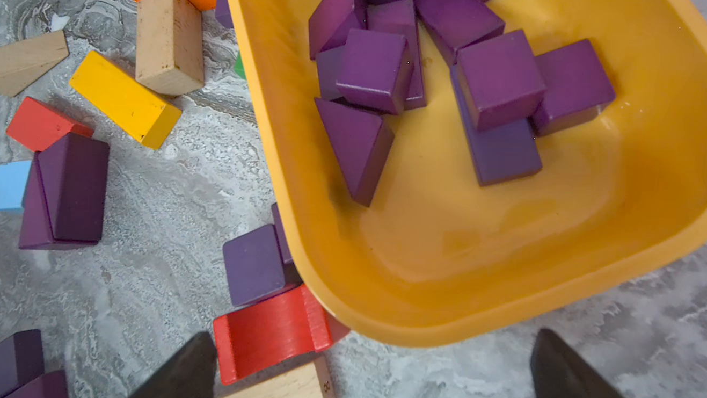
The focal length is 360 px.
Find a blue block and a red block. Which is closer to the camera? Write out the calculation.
Blue block: pixel (7, 183), depth ≈ 23.4 cm
Red block: pixel (270, 331), depth ≈ 18.0 cm
Comparison: 18.0 < 23.4
Answer: red block
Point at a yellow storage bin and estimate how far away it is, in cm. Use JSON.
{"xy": [689, 52], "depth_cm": 12.6}
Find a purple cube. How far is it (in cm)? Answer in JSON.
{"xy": [253, 264], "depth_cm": 17.8}
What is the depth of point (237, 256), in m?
0.182
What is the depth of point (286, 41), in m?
0.215
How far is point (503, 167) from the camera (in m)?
0.172
